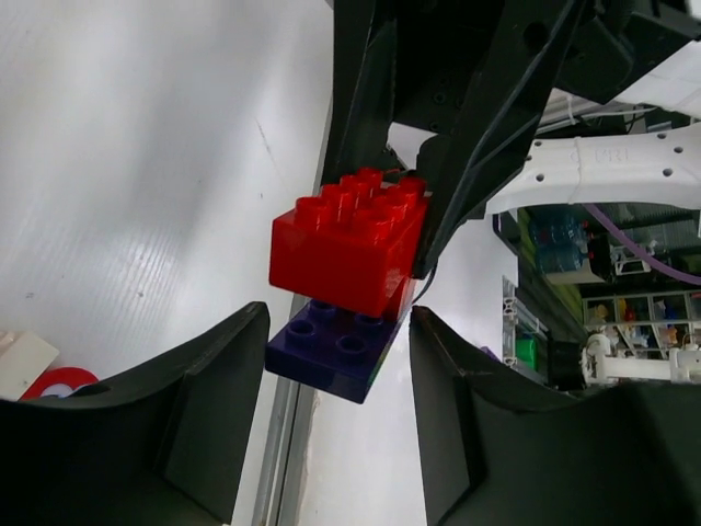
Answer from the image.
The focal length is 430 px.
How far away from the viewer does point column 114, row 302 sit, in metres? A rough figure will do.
0.27 metres.

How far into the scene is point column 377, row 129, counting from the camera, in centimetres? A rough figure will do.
It's roughly 18 centimetres from the lens.

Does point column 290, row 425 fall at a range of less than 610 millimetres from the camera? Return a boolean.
True

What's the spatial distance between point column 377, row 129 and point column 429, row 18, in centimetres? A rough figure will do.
Somewhere around 4 centimetres.

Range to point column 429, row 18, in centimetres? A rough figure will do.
16 centimetres from the camera.

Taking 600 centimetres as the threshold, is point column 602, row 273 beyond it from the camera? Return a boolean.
False

